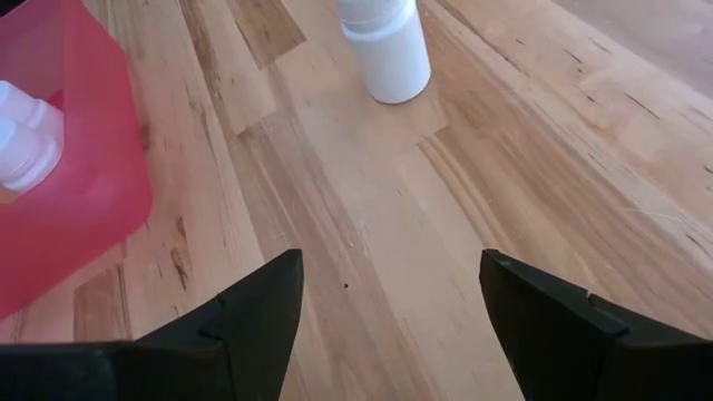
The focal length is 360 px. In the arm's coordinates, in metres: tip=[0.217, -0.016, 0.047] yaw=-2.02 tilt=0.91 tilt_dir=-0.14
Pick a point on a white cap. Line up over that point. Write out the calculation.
White cap: at (30, 150)
Going straight down, the gripper lands at: (432, 302)
Gap right in the picture: about -0.214 m
Gap up in the picture: about 0.089 m
Picture right, in the arm's axes = (cos(yaw), sin(yaw)) = (cos(-2.02), sin(-2.02)) = (-0.434, -0.901)
Picture up, in the arm's axes = (-sin(yaw), cos(yaw)) = (0.901, -0.434)
Move = gap right * picture right + gap up * picture up = -0.214 * (-0.434, -0.901) + 0.089 * (0.901, -0.434) = (0.173, 0.154) m
Goal = tip + move = (0.217, -0.016) + (0.173, 0.154) = (0.390, 0.138) m
Distance to move = sqrt(0.173^2 + 0.154^2) = 0.232 m
Lined up to begin with (within 0.02 m)? 0.232 >= 0.02, so no
